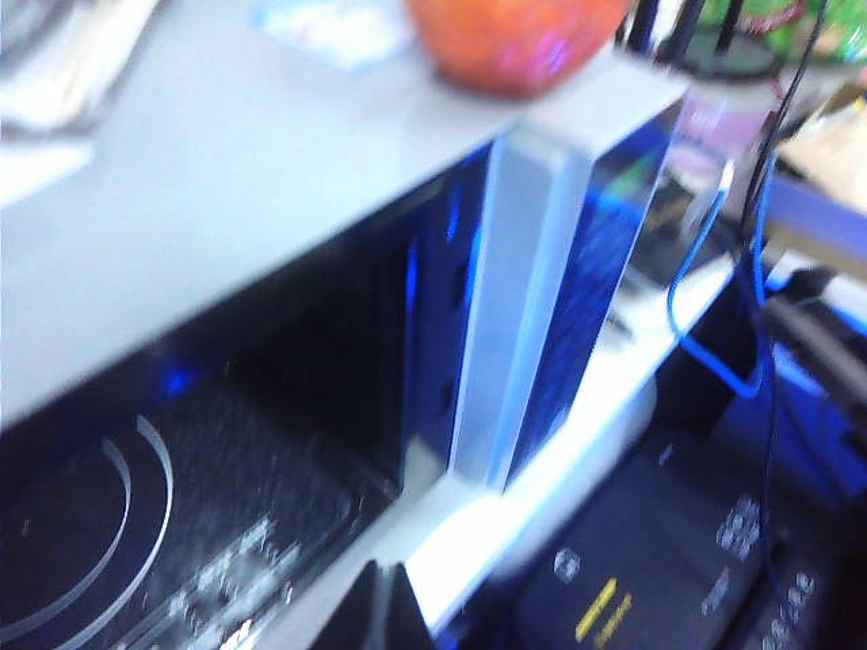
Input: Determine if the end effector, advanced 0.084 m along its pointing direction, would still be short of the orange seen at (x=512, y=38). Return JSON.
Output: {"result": true}
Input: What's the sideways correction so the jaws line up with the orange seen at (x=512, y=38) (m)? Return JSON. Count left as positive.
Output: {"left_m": -0.028}
